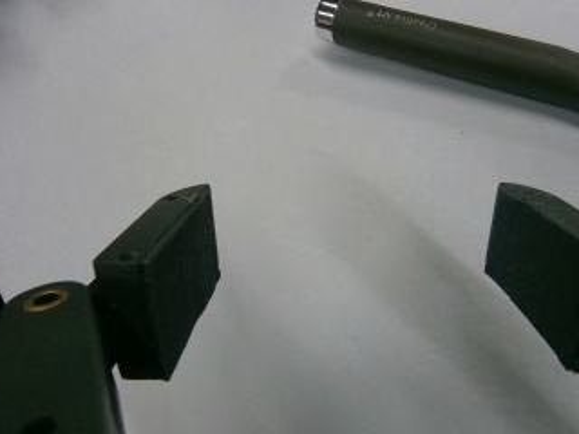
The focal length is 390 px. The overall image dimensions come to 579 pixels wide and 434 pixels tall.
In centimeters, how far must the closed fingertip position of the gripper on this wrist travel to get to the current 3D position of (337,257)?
3.5

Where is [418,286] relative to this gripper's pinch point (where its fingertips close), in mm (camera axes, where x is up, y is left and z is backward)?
(-17, -25, -20)

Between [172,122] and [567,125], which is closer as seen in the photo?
[567,125]

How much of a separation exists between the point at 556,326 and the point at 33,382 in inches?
3.54

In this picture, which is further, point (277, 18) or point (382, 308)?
point (277, 18)

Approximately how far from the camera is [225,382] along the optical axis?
0.143 metres

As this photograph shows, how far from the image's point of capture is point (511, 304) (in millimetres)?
119

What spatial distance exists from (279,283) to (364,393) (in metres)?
0.049

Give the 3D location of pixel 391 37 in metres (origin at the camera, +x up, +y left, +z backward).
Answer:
(0.071, -0.040, -0.151)

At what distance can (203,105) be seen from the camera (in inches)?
7.70

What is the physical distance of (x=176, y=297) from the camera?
0.264 feet

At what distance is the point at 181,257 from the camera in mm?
83

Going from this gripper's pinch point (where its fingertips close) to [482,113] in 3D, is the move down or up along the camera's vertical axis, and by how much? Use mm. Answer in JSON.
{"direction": "up", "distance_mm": 47}

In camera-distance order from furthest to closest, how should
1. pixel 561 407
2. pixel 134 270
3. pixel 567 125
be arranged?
pixel 567 125, pixel 561 407, pixel 134 270

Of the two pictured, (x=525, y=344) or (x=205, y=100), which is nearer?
(x=525, y=344)

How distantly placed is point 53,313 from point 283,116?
0.427 feet

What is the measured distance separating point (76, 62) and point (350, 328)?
223mm

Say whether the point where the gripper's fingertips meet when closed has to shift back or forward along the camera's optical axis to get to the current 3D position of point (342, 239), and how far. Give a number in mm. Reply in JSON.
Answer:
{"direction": "forward", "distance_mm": 36}

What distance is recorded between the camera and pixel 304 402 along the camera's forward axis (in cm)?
13.1

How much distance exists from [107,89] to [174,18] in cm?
5.4

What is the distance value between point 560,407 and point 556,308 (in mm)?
52

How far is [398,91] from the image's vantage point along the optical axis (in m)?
0.162

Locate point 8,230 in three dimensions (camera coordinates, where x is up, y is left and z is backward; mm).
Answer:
(-7, 141, -210)

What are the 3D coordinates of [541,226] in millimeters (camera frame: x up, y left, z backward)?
(-2, -53, -78)

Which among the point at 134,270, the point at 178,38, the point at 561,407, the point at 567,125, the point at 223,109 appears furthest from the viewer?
the point at 178,38

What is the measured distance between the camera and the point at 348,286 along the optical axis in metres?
0.140

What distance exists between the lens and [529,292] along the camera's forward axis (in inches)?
3.26
